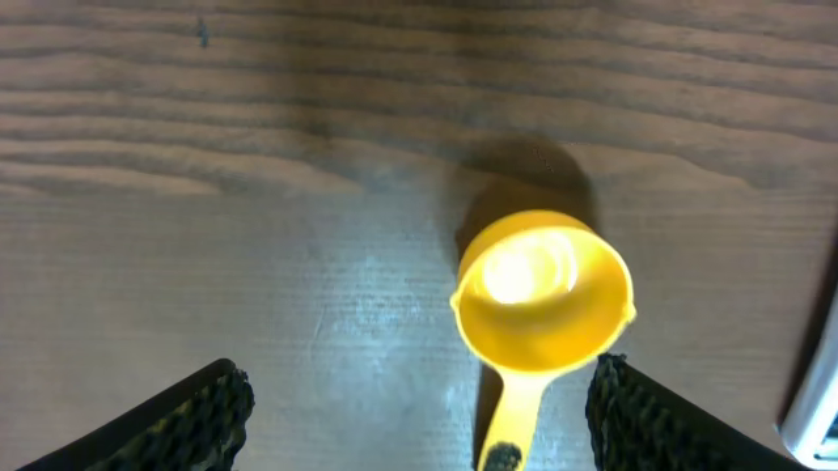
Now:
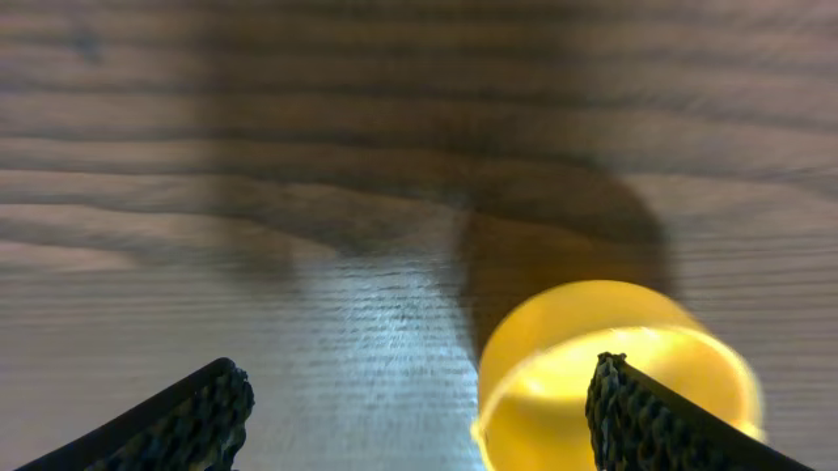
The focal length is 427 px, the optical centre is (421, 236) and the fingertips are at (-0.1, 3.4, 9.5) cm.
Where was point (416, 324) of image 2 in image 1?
[415, 244]
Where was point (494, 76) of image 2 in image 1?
[477, 71]
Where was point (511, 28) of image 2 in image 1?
[489, 39]
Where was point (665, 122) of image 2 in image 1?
[591, 108]
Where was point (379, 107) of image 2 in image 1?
[398, 88]
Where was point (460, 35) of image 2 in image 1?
[455, 42]
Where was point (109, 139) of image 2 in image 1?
[211, 100]
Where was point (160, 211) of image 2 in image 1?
[242, 153]
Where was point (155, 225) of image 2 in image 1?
[236, 162]
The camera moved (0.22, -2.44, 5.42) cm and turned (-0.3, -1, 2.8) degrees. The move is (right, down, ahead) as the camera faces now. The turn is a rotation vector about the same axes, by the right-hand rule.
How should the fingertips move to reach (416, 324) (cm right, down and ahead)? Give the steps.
Match in image 1: (415, 244)
Lens distortion: small
With the camera's turn undone = (415, 244) rotated by (0.3, 1, -2.8) degrees = (423, 242)
Shift in y = 242 - 324 = -82 px
Pixels from centre = 242 - 236 = 6 px
Depth = (focal length * move down - pixels from centre * move ahead) / shift = (427 * (-2.44) - 6 * 5.42) / (-82) = (-1041.88 - 32.52) / (-82) = -1074.4 / (-82) = 13.1 cm
Right of the camera = (x - centre x) * depth / focal length = (416 - 421) * 13.1 / 427 = -0.2 cm
Down from the camera = (y - centre y) * depth / focal length = (324 - 236) * 13.1 / 427 = 2.7 cm
Offset = (right, down, depth) - fingertips = (-0.2, 2.7, 13.1) - (-0.1, 3.4, 9.5) = (-0.1, -0.7, 3.6) cm
Between the fingers? no
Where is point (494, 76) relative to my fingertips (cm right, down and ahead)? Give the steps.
Match in image 1: (477, 71)
Lens distortion: small
With the camera's turn undone = (477, 71) rotated by (0.3, 1, -2.8) degrees = (476, 65)
Shift in x = 476 - 494 = -18 px
Pixels from centre = 476 - 421 = 55 px
Depth = (focal length * move right - pixels from centre * move ahead) / shift = (427 * 0.22 - 55 * 5.42) / (-18) = (93.94 - 298.1) / (-18) = -204.16 / (-18) = 11.3 cm
Right of the camera = (x - centre x) * depth / focal length = (494 - 421) * 11.3 / 427 = 1.9 cm
Down from the camera = (y - centre y) * depth / focal length = (76 - 236) * 11.3 / 427 = -4.2 cm
Offset = (right, down, depth) - fingertips = (1.9, -4.2, 11.3) - (-0.1, 3.4, 9.5) = (2.0, -7.6, 1.8) cm
Between the fingers? no
